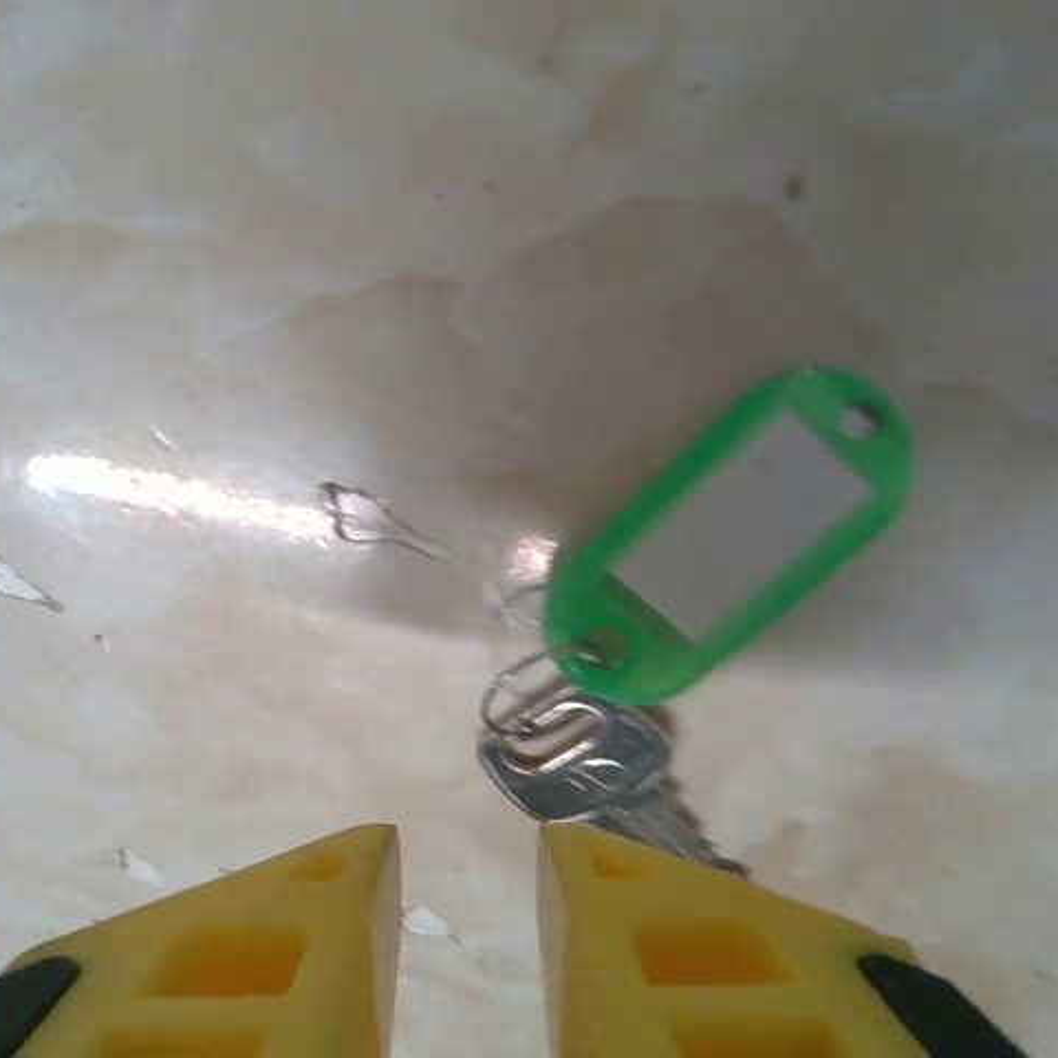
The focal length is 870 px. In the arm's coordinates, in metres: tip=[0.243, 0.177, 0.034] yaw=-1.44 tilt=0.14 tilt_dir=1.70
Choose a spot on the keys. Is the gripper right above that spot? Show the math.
Keys: at (580, 761)
Where the gripper would land: (499, 706)
Offset right in the picture: about 0.012 m
Offset up in the picture: about -0.009 m
Picture right, in the arm's axes = (cos(yaw), sin(yaw)) = (cos(-1.44), sin(-1.44)) = (0.130, -0.991)
Picture up, in the arm's axes = (-sin(yaw), cos(yaw)) = (0.991, 0.130)
Move = offset right * picture right + offset up * picture up = 0.012 * (0.130, -0.991) + (-0.009) * (0.991, 0.130) = (-0.007, -0.013) m
Target = tip + move = (0.243, 0.177) + (-0.007, -0.013) = (0.236, 0.164) m
Distance to move = sqrt((-0.007)^2 + (-0.013)^2) = 0.015 m
Lined up (within 0.02 m)? 0.015 < 0.02, so yes
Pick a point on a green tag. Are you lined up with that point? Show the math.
Green tag: at (730, 536)
Where the gripper would land: (499, 706)
Offset right in the picture: about 0.028 m
Offset up in the picture: about 0.028 m
Picture right, in the arm's axes = (cos(yaw), sin(yaw)) = (cos(-1.44), sin(-1.44)) = (0.130, -0.991)
Picture up, in the arm's axes = (-sin(yaw), cos(yaw)) = (0.991, 0.130)
Move = offset right * picture right + offset up * picture up = 0.028 * (0.130, -0.991) + 0.028 * (0.991, 0.130) = (0.031, -0.024) m
Target = tip + move = (0.243, 0.177) + (0.031, -0.024) = (0.274, 0.153) m
Distance to move = sqrt(0.031^2 + (-0.024)^2) = 0.039 m
Lined up (within 0.02 m)? 0.039 >= 0.02, so no
